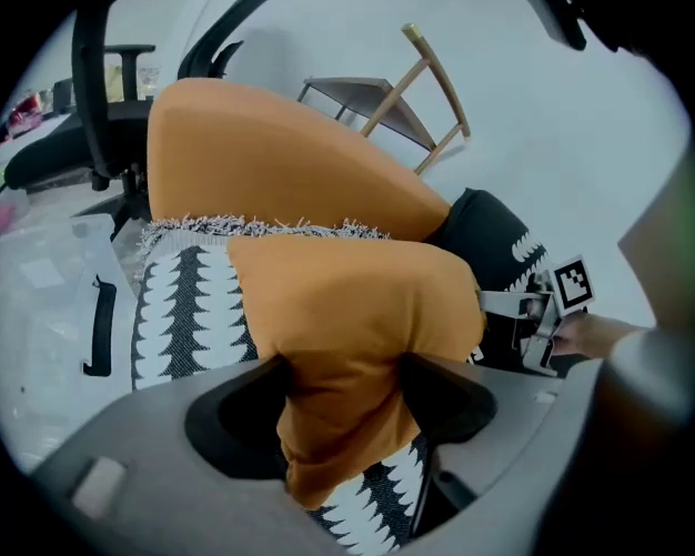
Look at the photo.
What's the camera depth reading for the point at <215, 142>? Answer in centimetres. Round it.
10
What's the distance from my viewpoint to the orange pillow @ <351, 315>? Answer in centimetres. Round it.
8
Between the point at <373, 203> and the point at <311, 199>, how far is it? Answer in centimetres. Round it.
10
